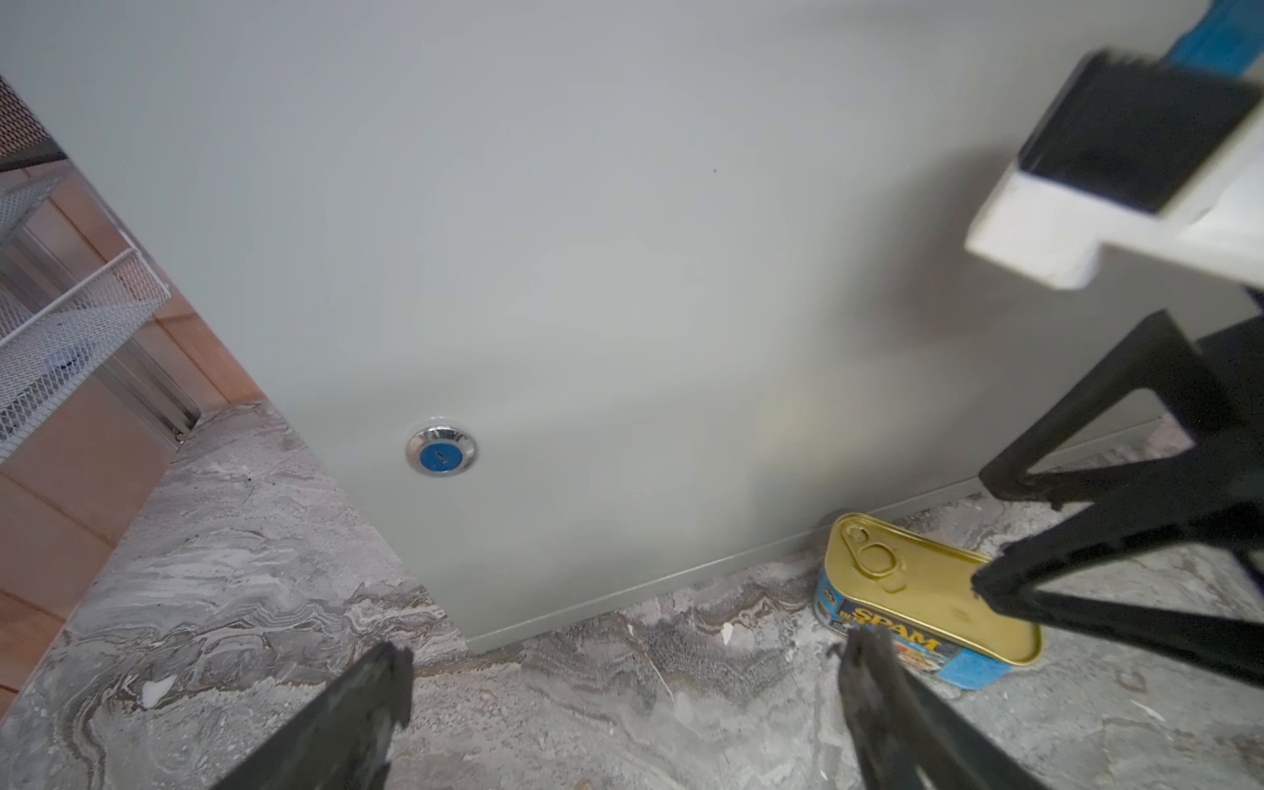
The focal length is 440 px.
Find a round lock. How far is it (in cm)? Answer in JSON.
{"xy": [441, 451], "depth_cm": 17.5}
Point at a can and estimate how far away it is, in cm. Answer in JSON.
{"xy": [893, 577], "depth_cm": 25.0}
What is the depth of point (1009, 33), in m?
0.134
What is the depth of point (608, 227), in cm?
14.1
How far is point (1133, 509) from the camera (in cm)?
11.5
